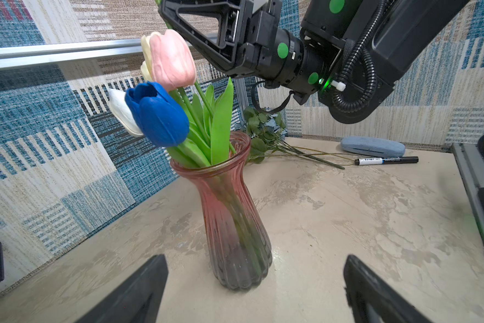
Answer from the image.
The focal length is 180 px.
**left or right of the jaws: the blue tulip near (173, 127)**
Left.

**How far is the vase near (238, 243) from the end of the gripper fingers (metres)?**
About 0.17 metres.

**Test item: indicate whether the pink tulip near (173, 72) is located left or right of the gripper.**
Left.

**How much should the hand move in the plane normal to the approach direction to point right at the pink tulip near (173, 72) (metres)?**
Left 0.07 metres, then up 0.08 metres.

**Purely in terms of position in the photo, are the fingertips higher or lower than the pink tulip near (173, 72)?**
Lower.

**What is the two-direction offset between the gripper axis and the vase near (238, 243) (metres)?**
Left 0.02 metres, then down 0.12 metres.

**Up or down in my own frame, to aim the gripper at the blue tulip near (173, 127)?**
Up.

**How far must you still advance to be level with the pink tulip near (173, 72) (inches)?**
About 5 inches.

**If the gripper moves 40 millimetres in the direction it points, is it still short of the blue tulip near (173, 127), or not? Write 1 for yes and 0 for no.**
1

